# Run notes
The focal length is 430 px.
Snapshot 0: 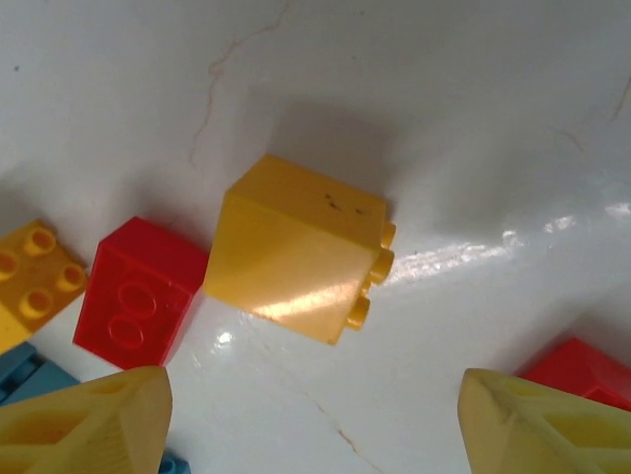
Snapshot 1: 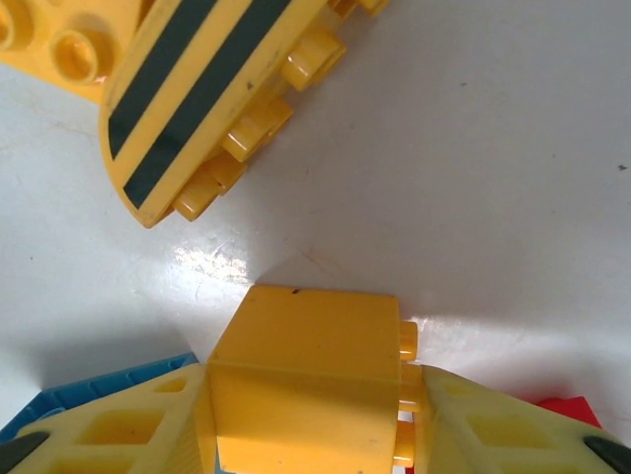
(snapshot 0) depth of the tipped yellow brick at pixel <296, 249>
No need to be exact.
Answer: Roughly 0.10 meters from the viewpoint.
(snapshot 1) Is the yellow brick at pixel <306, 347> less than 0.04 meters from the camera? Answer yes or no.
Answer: no
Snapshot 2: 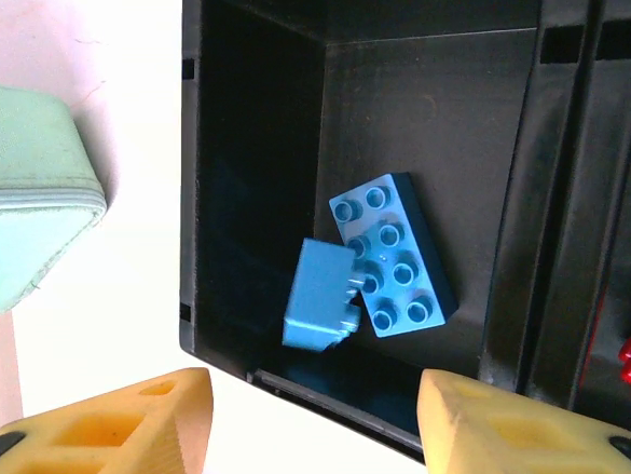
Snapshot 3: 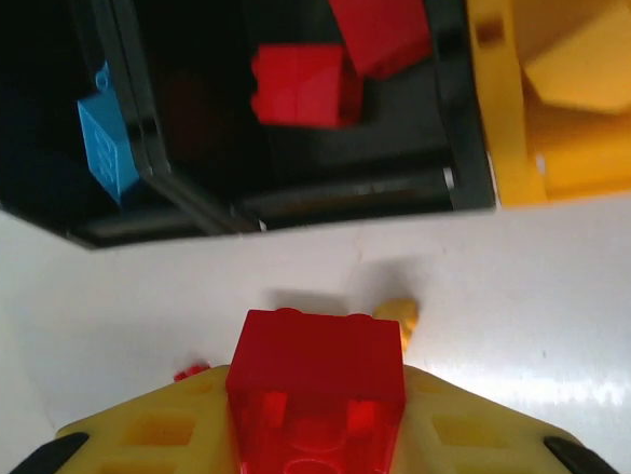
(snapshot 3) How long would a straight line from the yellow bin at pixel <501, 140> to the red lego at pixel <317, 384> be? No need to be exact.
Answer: Roughly 0.10 meters.
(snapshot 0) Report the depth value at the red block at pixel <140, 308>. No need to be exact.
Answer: That's 0.13 meters.
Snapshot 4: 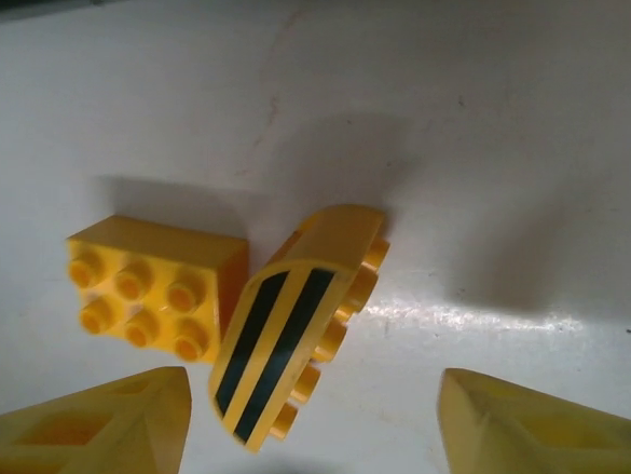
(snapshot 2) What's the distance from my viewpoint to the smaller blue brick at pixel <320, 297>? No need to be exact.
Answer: 0.18 meters from the camera.
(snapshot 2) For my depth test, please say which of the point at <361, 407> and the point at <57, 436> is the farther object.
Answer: Probably the point at <361, 407>.
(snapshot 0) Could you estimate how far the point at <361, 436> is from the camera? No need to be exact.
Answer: The depth is 0.17 meters.
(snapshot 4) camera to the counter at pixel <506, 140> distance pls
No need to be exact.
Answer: Looks like 0.09 meters.
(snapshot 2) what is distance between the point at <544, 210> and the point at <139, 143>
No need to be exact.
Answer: 0.27 meters
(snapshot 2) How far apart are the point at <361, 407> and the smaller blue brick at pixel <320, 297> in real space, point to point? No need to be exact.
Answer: They're about 0.05 meters apart.
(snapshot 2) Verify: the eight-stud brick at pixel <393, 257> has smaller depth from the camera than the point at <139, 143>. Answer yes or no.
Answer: yes
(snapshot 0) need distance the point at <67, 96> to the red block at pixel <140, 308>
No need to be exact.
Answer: 0.07 meters
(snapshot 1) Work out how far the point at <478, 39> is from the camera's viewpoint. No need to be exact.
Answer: Maybe 0.08 meters.
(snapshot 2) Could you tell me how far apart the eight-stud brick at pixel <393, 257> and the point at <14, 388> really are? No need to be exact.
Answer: My estimate is 0.52 meters.
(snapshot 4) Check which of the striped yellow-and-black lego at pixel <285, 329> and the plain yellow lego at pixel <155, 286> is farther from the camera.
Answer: It would be the plain yellow lego.
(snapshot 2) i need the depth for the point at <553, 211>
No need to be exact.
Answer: Looks like 0.09 meters.
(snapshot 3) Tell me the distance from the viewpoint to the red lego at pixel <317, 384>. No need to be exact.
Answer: It's roughly 0.07 meters from the lens.
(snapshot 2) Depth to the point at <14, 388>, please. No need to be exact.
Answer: It's 0.49 meters away.
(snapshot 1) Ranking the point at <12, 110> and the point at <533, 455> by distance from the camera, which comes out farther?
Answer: Farther: the point at <12, 110>
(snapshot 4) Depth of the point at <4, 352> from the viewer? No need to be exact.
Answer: The depth is 0.19 meters.
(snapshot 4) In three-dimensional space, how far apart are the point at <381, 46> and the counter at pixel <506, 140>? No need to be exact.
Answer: I get 0.03 meters.
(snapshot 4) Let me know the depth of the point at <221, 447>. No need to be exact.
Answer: Around 0.17 meters.
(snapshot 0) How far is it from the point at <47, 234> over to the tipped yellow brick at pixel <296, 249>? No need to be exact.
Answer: It comes to 0.10 meters.
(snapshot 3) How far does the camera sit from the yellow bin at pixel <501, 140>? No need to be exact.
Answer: Its depth is about 0.13 meters.
